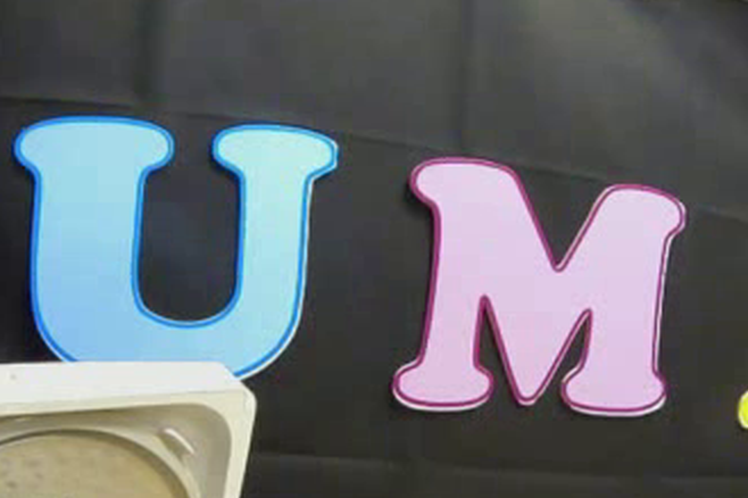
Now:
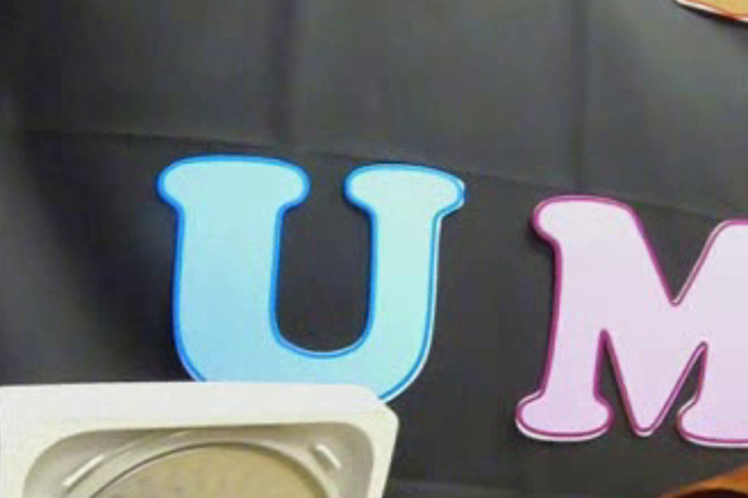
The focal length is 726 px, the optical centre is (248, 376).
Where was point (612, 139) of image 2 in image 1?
[497, 101]
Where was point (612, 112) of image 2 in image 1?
[498, 74]
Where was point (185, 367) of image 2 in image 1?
[43, 340]
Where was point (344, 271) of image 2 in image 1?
[210, 236]
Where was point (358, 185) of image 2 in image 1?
[226, 146]
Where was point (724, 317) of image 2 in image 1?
[609, 282]
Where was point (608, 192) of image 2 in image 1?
[490, 154]
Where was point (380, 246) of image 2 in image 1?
[249, 210]
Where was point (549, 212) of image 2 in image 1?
[427, 174]
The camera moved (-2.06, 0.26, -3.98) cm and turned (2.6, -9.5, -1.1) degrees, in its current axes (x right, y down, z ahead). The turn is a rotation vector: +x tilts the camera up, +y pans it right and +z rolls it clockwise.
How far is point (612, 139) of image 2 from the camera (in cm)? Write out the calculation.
Match in image 1: (497, 101)
Lens distortion: too large to triangulate
Depth ≈ 74.3 cm
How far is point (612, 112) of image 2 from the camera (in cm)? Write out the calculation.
Match in image 1: (498, 74)
Lens distortion: too large to triangulate
Depth ≈ 74.0 cm
